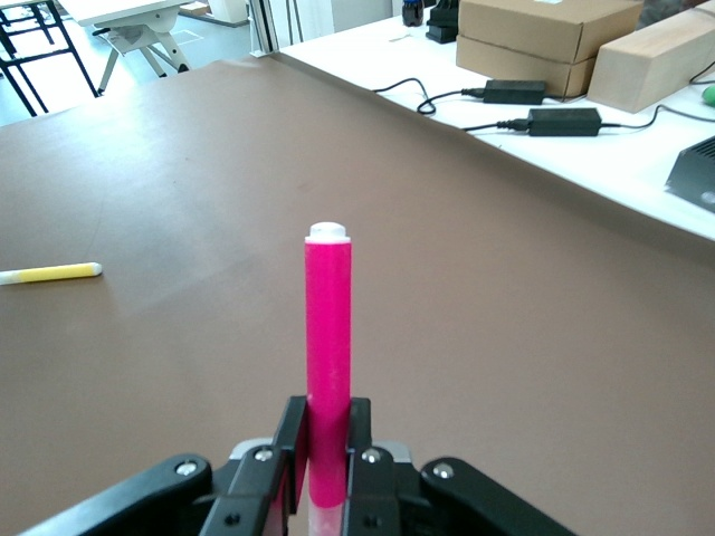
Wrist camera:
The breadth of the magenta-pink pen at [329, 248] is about 1.4 centimetres.
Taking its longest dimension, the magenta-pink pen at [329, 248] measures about 9.8 centimetres.
